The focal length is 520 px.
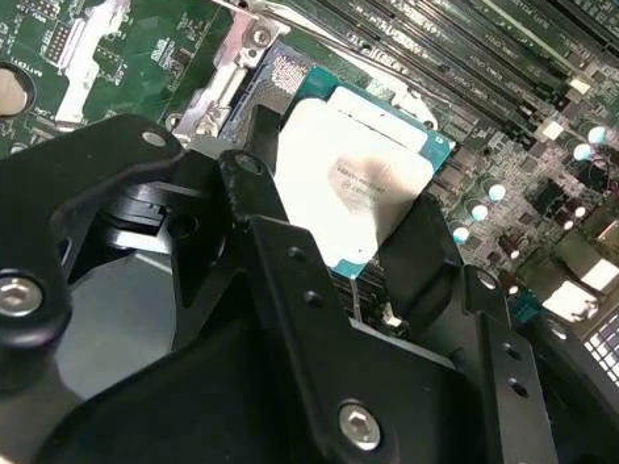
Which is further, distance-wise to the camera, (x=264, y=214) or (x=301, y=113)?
(x=301, y=113)

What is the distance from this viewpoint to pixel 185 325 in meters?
0.103

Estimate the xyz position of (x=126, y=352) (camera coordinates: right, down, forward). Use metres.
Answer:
(-0.070, 0.046, 0.201)

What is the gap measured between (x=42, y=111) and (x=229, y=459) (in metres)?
0.203

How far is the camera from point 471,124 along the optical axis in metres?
0.233

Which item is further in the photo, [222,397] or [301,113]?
[301,113]

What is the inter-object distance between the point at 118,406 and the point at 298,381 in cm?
2.2

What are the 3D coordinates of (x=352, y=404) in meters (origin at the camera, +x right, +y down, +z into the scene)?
(0.006, 0.022, 0.068)

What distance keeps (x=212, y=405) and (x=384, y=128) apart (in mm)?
94

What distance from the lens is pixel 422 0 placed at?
0.203m

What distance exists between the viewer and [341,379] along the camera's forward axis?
7.1 cm

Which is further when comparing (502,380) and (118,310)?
(118,310)

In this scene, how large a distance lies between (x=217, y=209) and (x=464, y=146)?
0.162m

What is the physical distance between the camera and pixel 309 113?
0.443ft

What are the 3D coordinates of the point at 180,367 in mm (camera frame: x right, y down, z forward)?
(-17, 18, 71)

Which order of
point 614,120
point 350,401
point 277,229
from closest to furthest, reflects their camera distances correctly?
point 350,401, point 277,229, point 614,120

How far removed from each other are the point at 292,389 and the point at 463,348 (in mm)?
46

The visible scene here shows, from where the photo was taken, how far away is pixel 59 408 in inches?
2.49

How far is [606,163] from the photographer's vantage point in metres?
0.229

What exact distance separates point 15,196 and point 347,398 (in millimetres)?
56

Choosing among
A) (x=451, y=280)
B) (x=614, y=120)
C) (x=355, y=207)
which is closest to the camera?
(x=451, y=280)

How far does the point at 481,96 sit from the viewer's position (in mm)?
226

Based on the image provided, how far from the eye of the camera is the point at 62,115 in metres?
0.169
